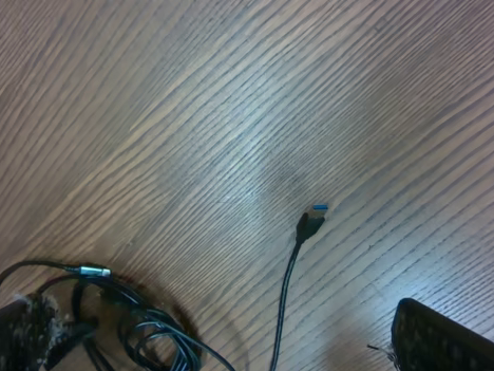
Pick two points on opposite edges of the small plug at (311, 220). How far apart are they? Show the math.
Actual size: about 3.5 cm
Edges: (301, 241), (320, 204)
Apparent size = sqrt((320 - 301)^2 + (241 - 204)^2) = 42 px
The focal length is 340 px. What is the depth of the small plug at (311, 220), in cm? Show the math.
Depth = focal length * actual size / apparent size = 340 * 3.5 / 42 = 28.3 cm
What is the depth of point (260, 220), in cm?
30.3
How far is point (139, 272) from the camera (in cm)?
33.6
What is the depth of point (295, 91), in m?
0.280
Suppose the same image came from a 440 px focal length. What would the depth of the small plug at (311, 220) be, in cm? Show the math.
Depth = focal length * actual size / apparent size = 440 * 3.5 / 42 = 36.7 cm
